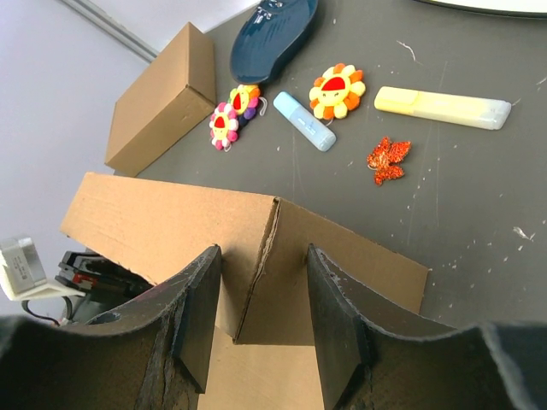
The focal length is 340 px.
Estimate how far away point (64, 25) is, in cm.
73.3
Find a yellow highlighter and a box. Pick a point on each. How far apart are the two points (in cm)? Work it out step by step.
Yellow highlighter: at (481, 113), depth ≈ 26.1 cm
Box: at (172, 96), depth ≈ 54.4 cm
Gap in the image plane ≈ 34.7 cm
Depth gap = 54.4 - 26.1 = 28.3 cm
Straight-line distance = √(gap in the image plane² + depth gap²) = √(34.7² + 28.3²) = 44.8 cm
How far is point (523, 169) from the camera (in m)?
0.241
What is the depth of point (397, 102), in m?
0.313
